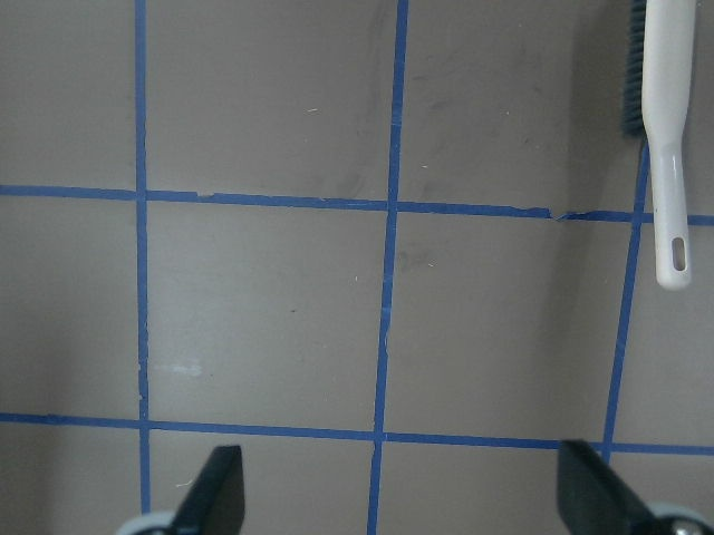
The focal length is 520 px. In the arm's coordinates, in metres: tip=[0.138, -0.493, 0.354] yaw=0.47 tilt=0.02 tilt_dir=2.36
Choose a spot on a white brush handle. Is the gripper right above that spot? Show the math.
White brush handle: at (671, 17)
Spot straight below the gripper: (376, 295)
Offset right in the picture ≈ 0.244 m
Offset up in the picture ≈ 0.233 m
Picture right, in the arm's axes = (cos(yaw), sin(yaw)) = (cos(0.47), sin(0.47)) = (0.892, 0.453)
Picture up, in the arm's axes = (-sin(yaw), cos(yaw)) = (-0.453, 0.892)
Move = offset right · picture right + offset up · picture up = 0.244 · (0.892, 0.453) + 0.233 · (-0.453, 0.892) = (0.112, 0.318) m
Target = tip + move = (0.138, -0.493) + (0.112, 0.318) = (0.250, -0.175) m
Distance to move = √(0.112² + 0.318²) = 0.337 m
Lined up (within 0.02 m)? 0.337 ≥ 0.02, so no
